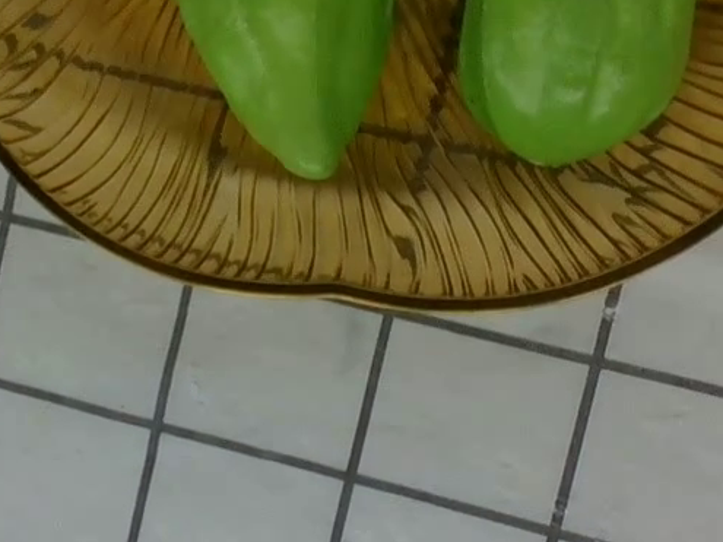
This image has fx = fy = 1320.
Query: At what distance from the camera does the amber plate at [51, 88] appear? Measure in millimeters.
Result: Roughly 298 mm.
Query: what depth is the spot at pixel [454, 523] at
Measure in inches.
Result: Roughly 12.0 in.
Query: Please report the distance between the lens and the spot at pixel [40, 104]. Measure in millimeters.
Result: Roughly 293 mm.
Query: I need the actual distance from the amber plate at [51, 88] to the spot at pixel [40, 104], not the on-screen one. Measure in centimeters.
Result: Roughly 0.7 cm.
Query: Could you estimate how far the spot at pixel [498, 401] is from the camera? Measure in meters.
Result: Roughly 0.302 m.
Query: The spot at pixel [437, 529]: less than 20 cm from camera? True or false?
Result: False.
